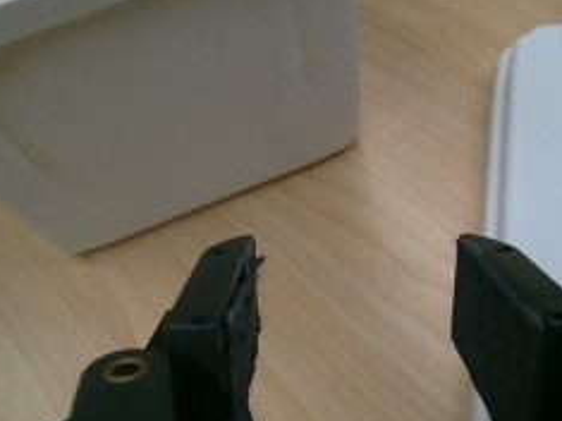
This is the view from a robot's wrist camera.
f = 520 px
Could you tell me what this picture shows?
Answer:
Two dark gripper fingers reach over a light wood-grain surface, with a pale plastic container at the upper left and a white object along the right edge.
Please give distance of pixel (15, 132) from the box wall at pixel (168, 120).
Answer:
0.051 metres
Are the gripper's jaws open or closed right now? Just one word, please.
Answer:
Open
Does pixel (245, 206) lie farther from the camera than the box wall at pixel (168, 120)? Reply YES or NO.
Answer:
YES
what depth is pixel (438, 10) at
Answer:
0.300 metres
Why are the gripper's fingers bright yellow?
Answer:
They aren't yellow; they're black.
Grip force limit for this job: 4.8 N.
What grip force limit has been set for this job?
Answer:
The grip force limit is set to 4.8 N.
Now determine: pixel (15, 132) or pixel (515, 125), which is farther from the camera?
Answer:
Pixel (515, 125)
